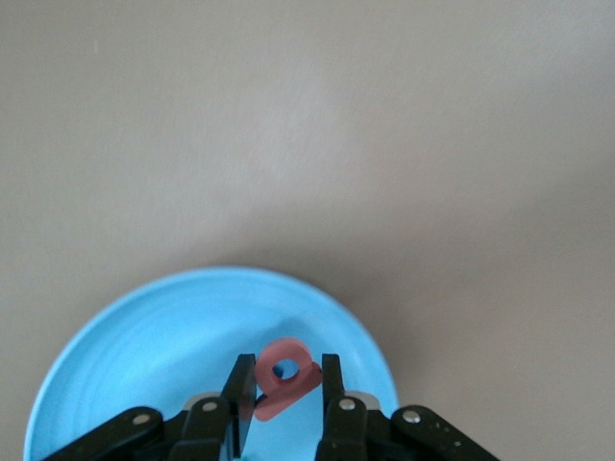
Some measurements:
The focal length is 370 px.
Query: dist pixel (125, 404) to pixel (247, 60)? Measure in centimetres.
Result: 21.0 centimetres
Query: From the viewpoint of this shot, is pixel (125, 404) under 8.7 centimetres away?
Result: no
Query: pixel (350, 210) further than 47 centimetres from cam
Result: no
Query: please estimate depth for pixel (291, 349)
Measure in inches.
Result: 6.1 inches
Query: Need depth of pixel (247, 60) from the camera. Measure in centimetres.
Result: 22.0 centimetres
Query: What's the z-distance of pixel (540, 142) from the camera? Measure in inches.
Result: 9.8 inches
